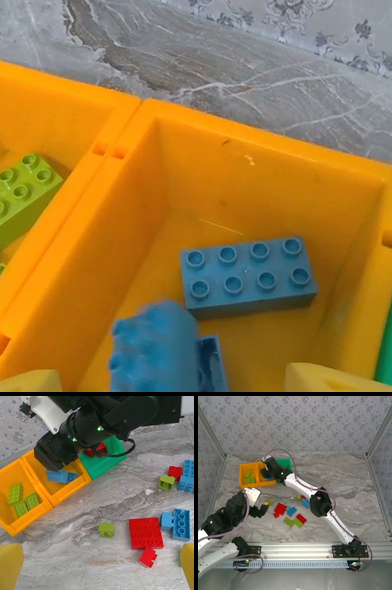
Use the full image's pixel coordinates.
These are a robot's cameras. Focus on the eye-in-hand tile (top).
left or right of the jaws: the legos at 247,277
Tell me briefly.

Confirmed: right.

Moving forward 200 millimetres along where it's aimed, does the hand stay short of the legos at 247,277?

no

